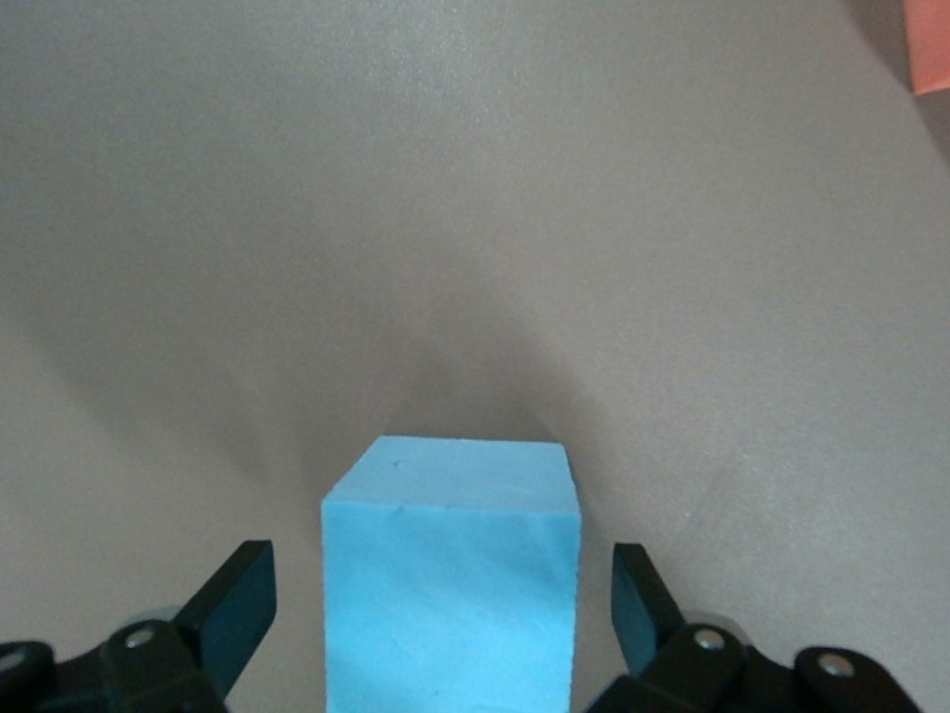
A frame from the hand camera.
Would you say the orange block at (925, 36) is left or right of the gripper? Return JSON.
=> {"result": "right"}
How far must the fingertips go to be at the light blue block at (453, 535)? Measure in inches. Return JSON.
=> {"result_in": 1.5}
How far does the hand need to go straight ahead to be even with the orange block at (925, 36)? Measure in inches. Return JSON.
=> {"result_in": 0.4}
